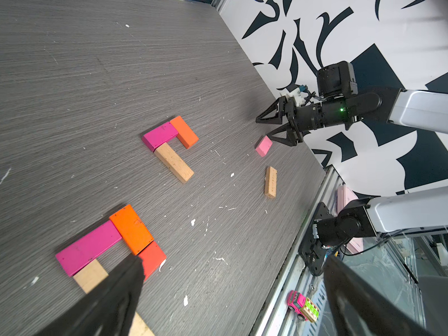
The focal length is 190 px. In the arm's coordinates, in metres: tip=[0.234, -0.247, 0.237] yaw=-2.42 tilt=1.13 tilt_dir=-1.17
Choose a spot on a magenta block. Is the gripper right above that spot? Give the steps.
Magenta block: at (87, 248)
Spot straight below the gripper: (137, 280)
Error right in the image ~ -0.066 m
Error up in the image ~ 0.030 m
Image right, in the arm's axes = (cos(yaw), sin(yaw)) = (cos(-2.42), sin(-2.42)) = (-0.751, -0.661)
Image up, in the arm's axes = (-sin(yaw), cos(yaw)) = (0.661, -0.751)
Move = error right * image right + error up * image up = -0.066 * (-0.751, -0.661) + 0.030 * (0.661, -0.751) = (0.069, 0.021) m
Target = tip + move = (0.234, -0.247) + (0.069, 0.021) = (0.303, -0.226) m
Length of the move = sqrt(0.069**2 + 0.021**2) = 0.072 m
Lined up (within 0.02 m)? 0.072 >= 0.02, so no
